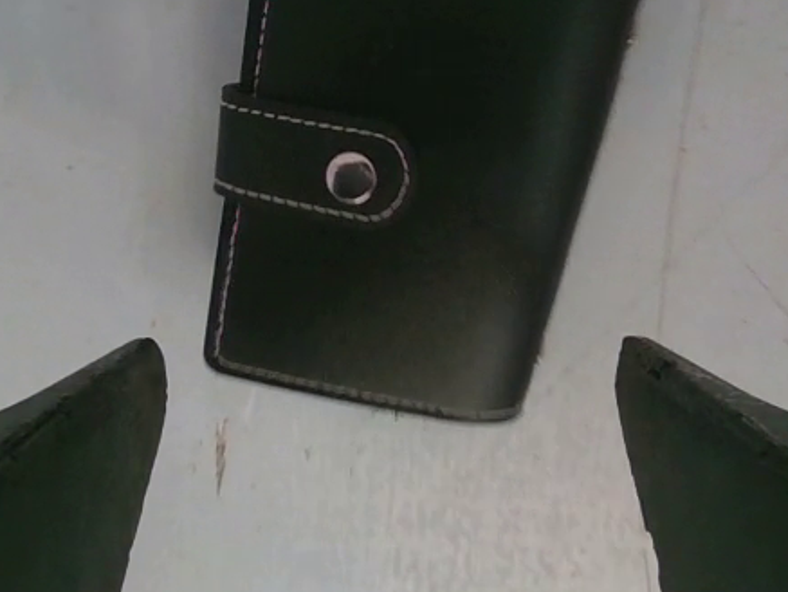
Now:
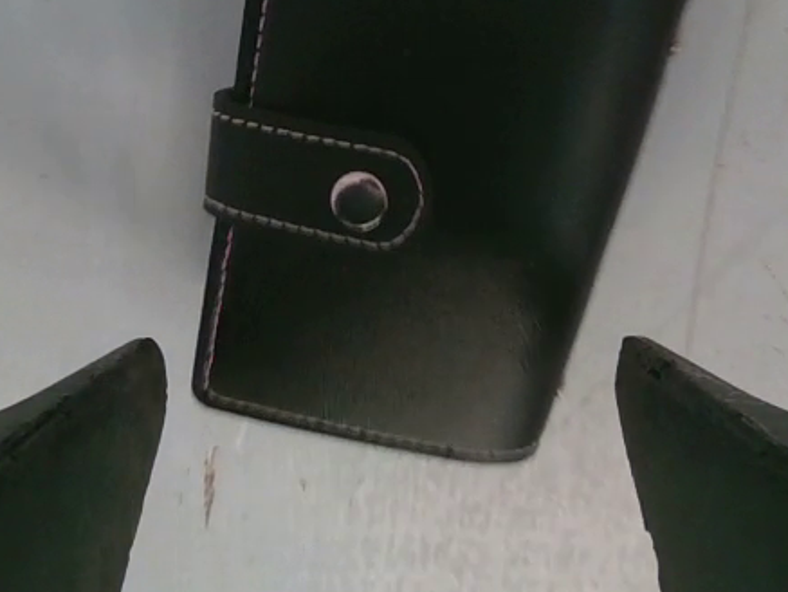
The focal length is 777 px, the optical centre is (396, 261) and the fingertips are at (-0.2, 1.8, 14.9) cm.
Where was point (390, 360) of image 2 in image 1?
[383, 326]
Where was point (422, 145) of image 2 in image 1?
[407, 128]
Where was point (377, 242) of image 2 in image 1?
[367, 216]
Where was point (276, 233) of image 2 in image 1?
[279, 210]
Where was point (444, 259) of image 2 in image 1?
[430, 232]
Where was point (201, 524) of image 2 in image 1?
[212, 494]
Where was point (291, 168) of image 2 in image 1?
[290, 151]
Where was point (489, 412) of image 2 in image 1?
[476, 376]
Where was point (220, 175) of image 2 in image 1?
[228, 159]
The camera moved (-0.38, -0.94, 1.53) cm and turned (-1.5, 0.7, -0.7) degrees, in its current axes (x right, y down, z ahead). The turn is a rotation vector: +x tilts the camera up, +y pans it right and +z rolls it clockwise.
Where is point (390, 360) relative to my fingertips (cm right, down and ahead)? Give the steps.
Match in image 1: (383, 326)
Lens distortion: small
With the camera's turn undone = (383, 326) rotated by (1.5, -0.7, 0.7) degrees = (373, 305)
Parallax in y = 305 − 360 = -55 px
Pixels from centre = 305 − 261 = 44 px
Depth = (focal length × move down − pixels from centre × move ahead) ÷ parallax = (777 × (-0.94) − 44 × 1.53) ÷ (-55) = (-730.38 − 67.32) ÷ (-55) = -797.7 ÷ (-55) = 14.5 cm
Right of the camera = (x − centre x) × depth ÷ focal length = (390 − 396) × 14.5 ÷ 777 = -0.1 cm
Down from the camera = (y − centre y) × depth ÷ focal length = (360 − 261) × 14.5 ÷ 777 = 1.8 cm
From the fingertips = (right, down, depth) − fingertips = (-0.1, 1.8, 14.5) − (-0.2, 1.8, 14.9) = (0.1, 0.0, -0.4) cm
Between the fingers? yes
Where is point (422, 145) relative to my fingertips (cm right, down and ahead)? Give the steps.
Match in image 1: (407, 128)
Lens distortion: small
With the camera's turn undone = (407, 128) rotated by (1.5, -0.7, 0.7) degrees = (399, 107)
Parallax in y = 107 − 145 = -38 px
Pixels from centre = 107 − 261 = -154 px
Depth = (focal length × move down − pixels from centre × move ahead) ÷ parallax = (777 × (-0.94) − (-154) × 1.53) ÷ (-38) = (-730.38 − (-235.62)) ÷ (-38) = -494.76 ÷ (-38) = 13.0 cm
Right of the camera = (x − centre x) × depth ÷ focal length = (422 − 396) × 13.0 ÷ 777 = 0.4 cm
Down from the camera = (y − centre y) × depth ÷ focal length = (145 − 261) × 13.0 ÷ 777 = -1.9 cm
From the fingertips = (right, down, depth) − fingertips = (0.4, -1.9, 13.0) − (-0.2, 1.8, 14.9) = (0.6, -3.7, -1.9) cm
Between the fingers? no
